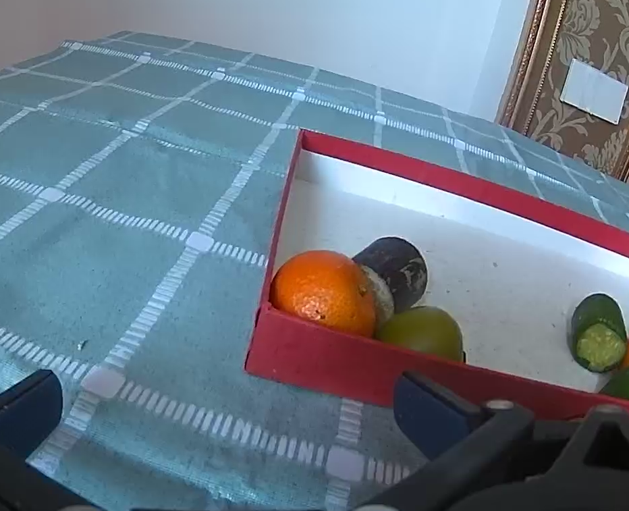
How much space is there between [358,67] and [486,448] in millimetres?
867

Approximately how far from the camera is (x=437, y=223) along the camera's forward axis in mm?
327

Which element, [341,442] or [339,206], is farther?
[339,206]

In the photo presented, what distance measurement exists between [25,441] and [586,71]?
3.374 feet

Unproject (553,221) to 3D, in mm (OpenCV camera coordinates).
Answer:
(178, -24, 342)

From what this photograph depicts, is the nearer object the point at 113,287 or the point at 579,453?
the point at 579,453

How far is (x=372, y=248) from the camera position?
21.7cm

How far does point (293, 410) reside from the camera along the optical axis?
0.176m

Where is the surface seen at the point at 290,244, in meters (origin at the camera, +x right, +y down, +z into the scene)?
(-0.012, -0.006, 0.260)

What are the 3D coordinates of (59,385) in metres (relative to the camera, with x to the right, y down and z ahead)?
(-0.068, 0.036, 0.120)

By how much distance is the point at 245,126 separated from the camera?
40.3 cm

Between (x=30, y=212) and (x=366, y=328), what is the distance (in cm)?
17.7

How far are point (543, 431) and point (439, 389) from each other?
0.033 metres

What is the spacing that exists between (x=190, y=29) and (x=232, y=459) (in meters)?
0.800

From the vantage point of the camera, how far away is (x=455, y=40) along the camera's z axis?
0.858 metres

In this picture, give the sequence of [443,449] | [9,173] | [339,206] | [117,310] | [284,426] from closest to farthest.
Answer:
[443,449], [284,426], [117,310], [9,173], [339,206]

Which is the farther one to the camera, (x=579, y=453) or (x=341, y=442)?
(x=341, y=442)

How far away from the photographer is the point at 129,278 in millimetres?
211

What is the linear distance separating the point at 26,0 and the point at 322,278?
848 mm

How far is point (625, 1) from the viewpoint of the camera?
2.486 ft

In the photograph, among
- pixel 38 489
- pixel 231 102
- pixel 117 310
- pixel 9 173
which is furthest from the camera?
pixel 231 102

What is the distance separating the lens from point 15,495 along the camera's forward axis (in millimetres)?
58

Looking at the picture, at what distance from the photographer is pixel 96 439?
14.2 centimetres
